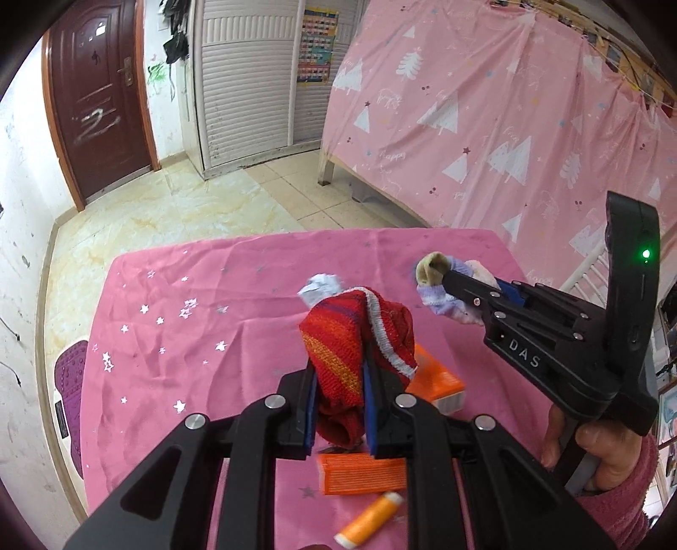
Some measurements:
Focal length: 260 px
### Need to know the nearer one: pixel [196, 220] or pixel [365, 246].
pixel [365, 246]

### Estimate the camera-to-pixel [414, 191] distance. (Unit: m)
around 1.21 m

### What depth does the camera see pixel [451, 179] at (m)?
around 1.05 m

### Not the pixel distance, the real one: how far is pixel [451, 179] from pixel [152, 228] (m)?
around 1.73 m

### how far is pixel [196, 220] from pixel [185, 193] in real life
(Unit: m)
around 0.38 m

